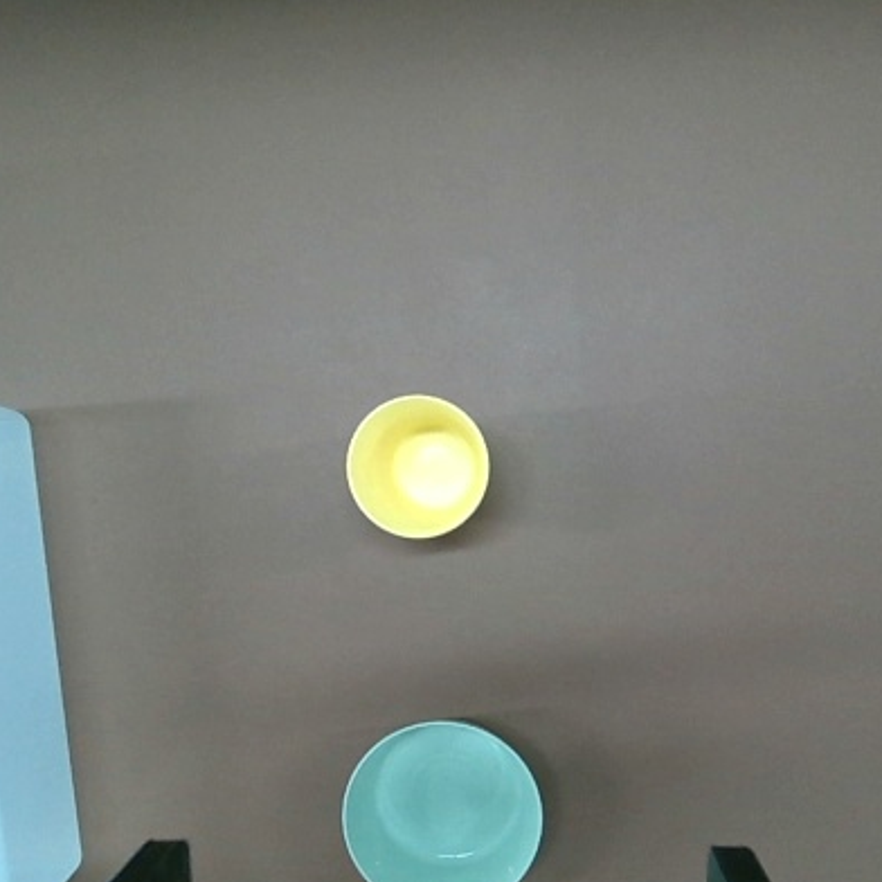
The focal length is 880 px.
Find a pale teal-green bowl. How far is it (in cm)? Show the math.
Pixel: (444, 802)
Edge pixels: (343, 819), (541, 819)
Apparent span = 541 - 343 = 198 px
Actual span ~ 12.2 cm
Distance from the camera = focal length * actual span / apparent span = 880 * 12.2 / 198 = 54.2 cm
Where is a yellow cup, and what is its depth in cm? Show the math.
Pixel: (419, 464)
Edge pixels: (418, 397), (418, 538)
Apparent span = 538 - 397 = 141 px
Actual span ~ 8.3 cm
Distance from the camera = focal length * actual span / apparent span = 880 * 8.3 / 141 = 51.8 cm
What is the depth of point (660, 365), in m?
0.540
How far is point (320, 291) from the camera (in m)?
0.541
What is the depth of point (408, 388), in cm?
54.4
